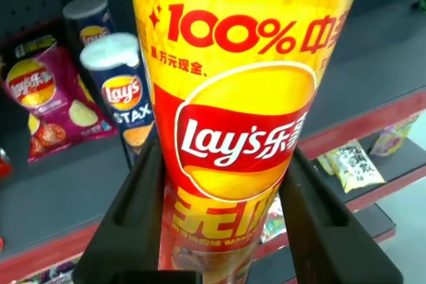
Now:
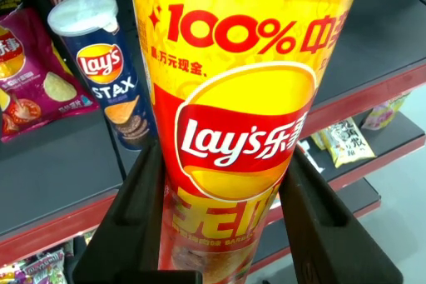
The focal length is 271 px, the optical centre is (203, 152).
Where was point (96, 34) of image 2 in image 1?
[120, 68]
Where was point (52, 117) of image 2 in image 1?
[74, 141]
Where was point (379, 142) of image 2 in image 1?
[389, 169]
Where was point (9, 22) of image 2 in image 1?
[44, 57]
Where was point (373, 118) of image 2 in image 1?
[381, 145]
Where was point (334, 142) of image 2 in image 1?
[343, 167]
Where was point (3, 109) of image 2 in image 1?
[32, 133]
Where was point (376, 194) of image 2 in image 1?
[390, 222]
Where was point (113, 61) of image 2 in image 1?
[133, 90]
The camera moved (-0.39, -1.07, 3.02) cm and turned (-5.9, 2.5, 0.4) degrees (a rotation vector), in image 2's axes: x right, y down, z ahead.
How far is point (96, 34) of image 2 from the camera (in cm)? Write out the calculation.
In image 1: (120, 68)
Lens distortion: small
With the camera's turn undone = (120, 68) rotated by (5.9, -2.5, -0.4) degrees = (103, 35)
Shift in x = 103 − 96 = 7 px, too small to triangulate
Depth ≈ 26.3 cm
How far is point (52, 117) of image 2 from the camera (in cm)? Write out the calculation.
In image 1: (74, 141)
Lens distortion: small
With the camera's turn undone = (74, 141) rotated by (5.9, -2.5, -0.4) degrees = (58, 113)
Shift in x = 58 − 52 = 6 px, too small to triangulate
Depth ≈ 44.3 cm
